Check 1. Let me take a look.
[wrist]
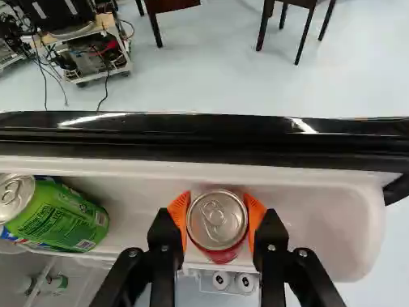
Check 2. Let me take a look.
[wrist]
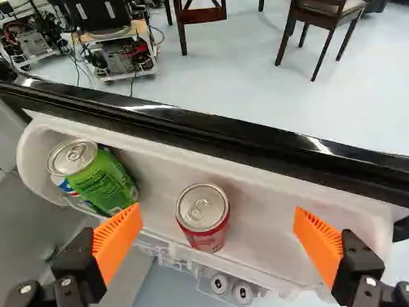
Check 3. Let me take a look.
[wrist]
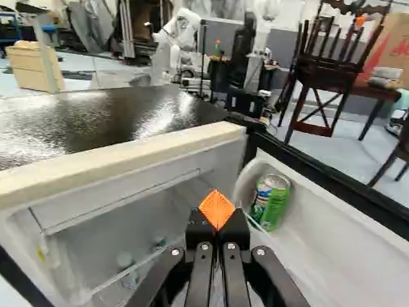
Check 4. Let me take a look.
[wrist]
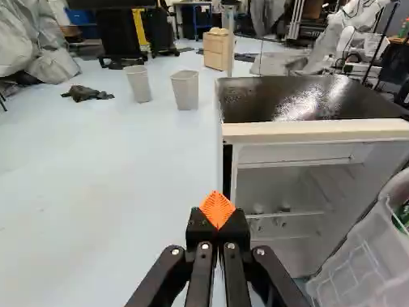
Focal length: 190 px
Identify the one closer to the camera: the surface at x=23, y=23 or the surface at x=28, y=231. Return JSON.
{"value": "surface at x=28, y=231"}
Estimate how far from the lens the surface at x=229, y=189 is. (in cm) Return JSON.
{"value_cm": 49}
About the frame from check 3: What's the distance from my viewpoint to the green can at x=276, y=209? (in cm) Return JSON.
{"value_cm": 36}
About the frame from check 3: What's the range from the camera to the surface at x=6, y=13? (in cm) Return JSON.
{"value_cm": 416}
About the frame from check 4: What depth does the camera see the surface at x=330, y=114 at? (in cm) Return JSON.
{"value_cm": 44}
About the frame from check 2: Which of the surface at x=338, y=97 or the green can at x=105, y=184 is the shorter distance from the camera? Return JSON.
{"value": "green can at x=105, y=184"}
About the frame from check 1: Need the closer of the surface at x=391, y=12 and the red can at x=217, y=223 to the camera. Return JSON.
{"value": "red can at x=217, y=223"}
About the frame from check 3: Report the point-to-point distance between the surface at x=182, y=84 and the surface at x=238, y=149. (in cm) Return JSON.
{"value_cm": 212}
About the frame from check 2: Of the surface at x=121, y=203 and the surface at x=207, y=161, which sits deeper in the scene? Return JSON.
{"value": "surface at x=121, y=203"}
